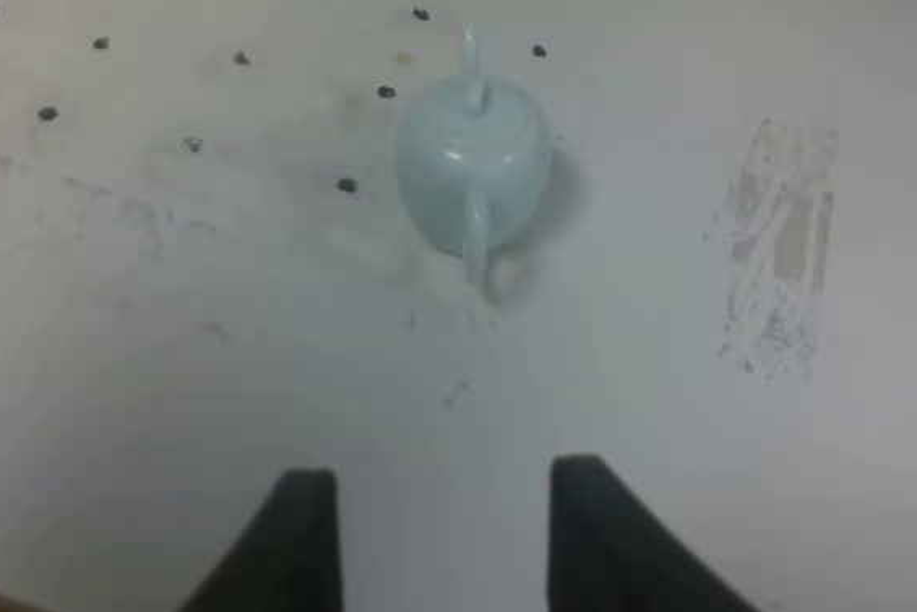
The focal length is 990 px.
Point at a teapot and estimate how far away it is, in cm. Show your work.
Location: (474, 146)
Edge pixels: (419, 226), (525, 93)
Span in pixels = √((525 - 419)² + (226 - 93)²) = 170 px
True span ≈ 7.6 cm
Distance = focal length · true span / span in pixels = 990 · 7.6 / 170 = 44.3 cm
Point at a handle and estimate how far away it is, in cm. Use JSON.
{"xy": [479, 208], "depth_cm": 42.0}
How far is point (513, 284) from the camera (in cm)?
45.9
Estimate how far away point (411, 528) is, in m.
0.385
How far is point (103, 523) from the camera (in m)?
0.386
